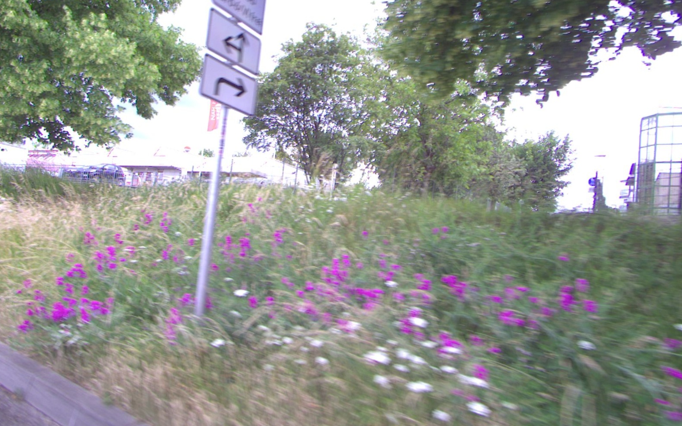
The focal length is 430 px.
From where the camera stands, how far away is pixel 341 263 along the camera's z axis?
4.59 meters

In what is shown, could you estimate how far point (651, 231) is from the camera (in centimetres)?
580

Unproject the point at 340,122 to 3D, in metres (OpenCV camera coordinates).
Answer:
(-0.04, -2.73, 13.53)

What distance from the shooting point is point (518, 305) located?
3239 mm

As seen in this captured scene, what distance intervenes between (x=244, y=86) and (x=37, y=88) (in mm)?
6586

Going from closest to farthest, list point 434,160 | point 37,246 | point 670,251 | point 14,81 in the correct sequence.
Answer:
point 37,246 → point 670,251 → point 14,81 → point 434,160

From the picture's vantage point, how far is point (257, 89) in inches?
135

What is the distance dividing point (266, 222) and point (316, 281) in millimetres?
1420

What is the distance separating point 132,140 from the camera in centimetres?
921

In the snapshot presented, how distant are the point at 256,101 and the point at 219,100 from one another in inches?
12.4

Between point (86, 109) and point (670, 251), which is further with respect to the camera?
point (86, 109)

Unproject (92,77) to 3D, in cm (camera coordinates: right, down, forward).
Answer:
(-472, -247, 783)

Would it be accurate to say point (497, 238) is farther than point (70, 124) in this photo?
No

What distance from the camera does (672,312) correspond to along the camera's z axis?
4020 millimetres

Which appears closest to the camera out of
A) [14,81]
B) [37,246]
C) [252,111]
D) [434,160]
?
[252,111]

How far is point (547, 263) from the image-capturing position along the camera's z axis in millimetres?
5196

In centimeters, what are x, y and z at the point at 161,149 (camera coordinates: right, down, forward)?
(-2329, -794, 5402)

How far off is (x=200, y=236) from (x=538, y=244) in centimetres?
474

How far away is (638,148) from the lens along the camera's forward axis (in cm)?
4355

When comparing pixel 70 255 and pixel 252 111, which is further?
pixel 70 255

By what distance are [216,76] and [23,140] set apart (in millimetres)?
6970

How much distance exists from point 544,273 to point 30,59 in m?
9.85

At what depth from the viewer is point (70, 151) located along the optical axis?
860 cm
